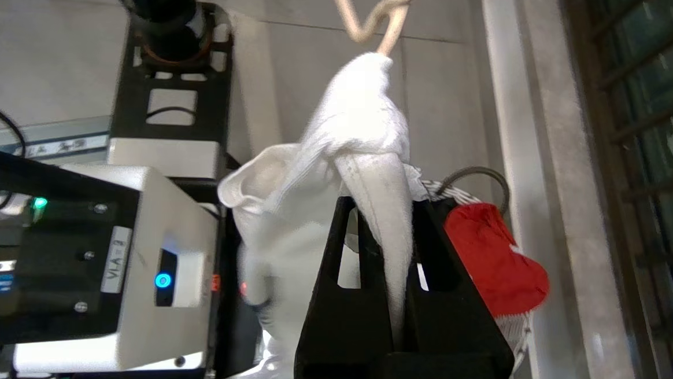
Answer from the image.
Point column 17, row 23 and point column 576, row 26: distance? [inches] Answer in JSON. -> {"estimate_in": 57.3}
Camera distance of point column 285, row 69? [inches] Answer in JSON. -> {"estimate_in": 44.0}
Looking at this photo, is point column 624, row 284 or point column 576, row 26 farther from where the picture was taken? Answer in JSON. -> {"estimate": "point column 576, row 26"}
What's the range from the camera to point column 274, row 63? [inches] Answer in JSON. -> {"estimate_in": 44.2}
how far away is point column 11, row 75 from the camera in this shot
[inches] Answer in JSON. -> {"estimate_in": 38.9}
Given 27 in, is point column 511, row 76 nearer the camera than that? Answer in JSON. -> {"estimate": false}
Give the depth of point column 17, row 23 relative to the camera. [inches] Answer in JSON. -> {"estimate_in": 40.7}
